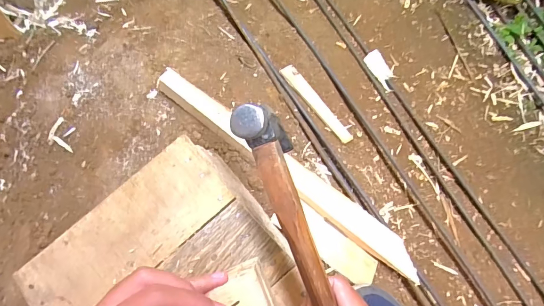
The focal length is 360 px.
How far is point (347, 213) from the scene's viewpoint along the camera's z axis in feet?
1.611

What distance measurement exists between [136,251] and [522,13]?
0.718m

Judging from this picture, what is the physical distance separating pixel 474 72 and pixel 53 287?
2.193ft

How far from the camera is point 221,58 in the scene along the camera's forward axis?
556mm

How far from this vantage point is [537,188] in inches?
21.12

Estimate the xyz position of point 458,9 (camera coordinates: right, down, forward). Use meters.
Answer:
(0.329, -0.253, 0.643)

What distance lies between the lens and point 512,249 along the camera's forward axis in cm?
50.7

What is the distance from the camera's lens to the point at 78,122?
0.504 metres

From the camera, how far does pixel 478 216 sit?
52.7cm

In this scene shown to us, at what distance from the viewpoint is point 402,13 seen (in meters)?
0.647

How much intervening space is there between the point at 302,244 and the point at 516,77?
0.543m

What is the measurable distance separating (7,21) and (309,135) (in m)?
0.522

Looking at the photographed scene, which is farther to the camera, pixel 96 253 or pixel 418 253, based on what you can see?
pixel 418 253

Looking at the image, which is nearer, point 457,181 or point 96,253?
point 96,253

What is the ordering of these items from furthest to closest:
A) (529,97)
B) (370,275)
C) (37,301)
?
(529,97), (370,275), (37,301)

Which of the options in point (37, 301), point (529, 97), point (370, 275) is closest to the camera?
point (37, 301)

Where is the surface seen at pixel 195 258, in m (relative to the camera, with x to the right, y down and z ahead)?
(-0.078, 0.107, 0.368)

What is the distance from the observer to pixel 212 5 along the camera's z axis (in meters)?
0.625

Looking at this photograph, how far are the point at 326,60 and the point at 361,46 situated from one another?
71 millimetres

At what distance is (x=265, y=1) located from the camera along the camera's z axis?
25.16 inches

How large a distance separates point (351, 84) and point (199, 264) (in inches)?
14.71

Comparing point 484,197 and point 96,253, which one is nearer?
point 96,253

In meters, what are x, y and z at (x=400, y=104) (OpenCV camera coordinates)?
(0.206, -0.077, 0.584)
